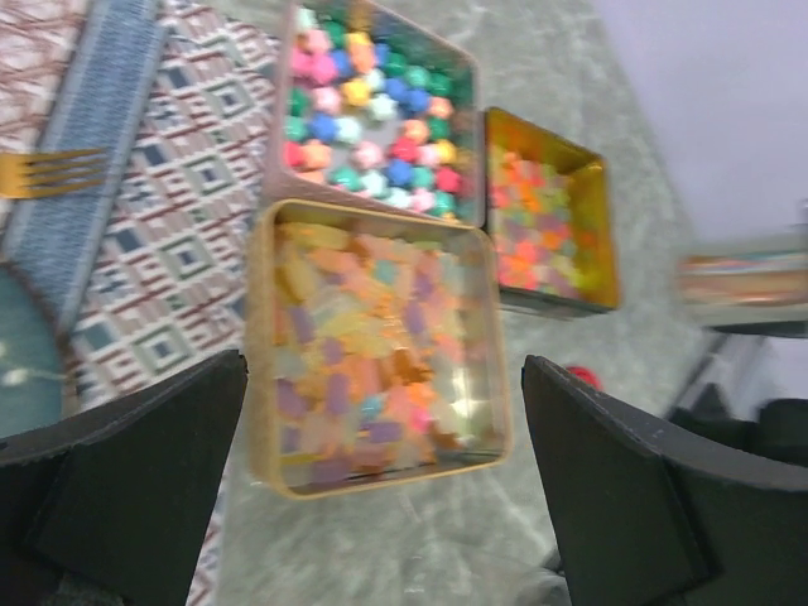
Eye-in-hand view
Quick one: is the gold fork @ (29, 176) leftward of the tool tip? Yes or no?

Yes

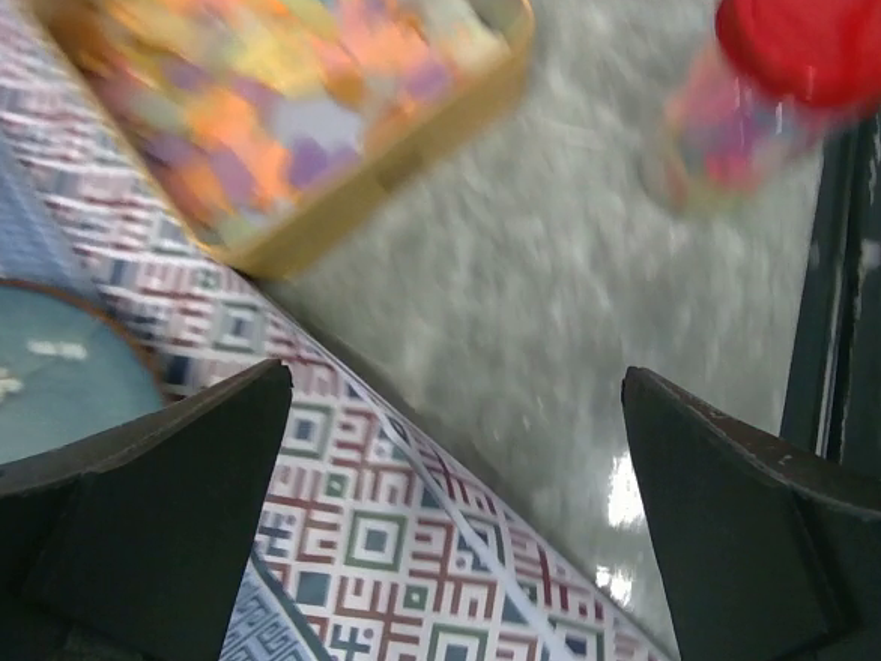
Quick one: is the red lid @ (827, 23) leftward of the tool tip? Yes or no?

No

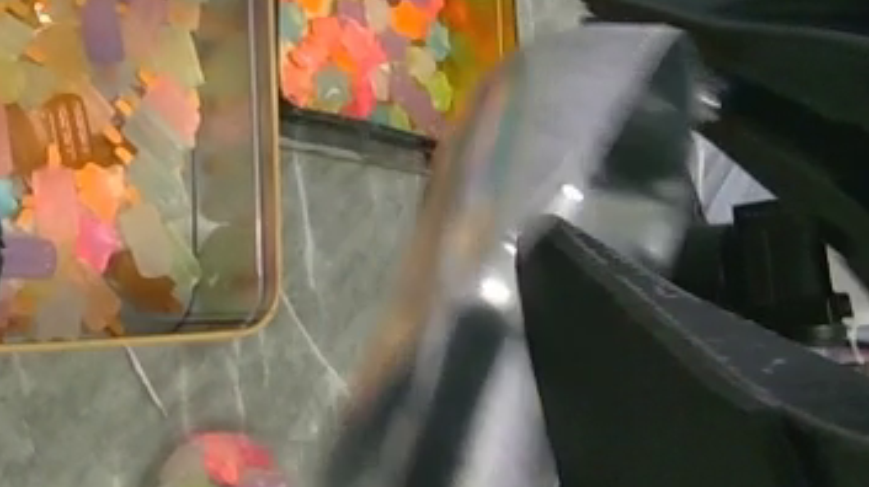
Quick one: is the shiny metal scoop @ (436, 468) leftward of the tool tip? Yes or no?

No

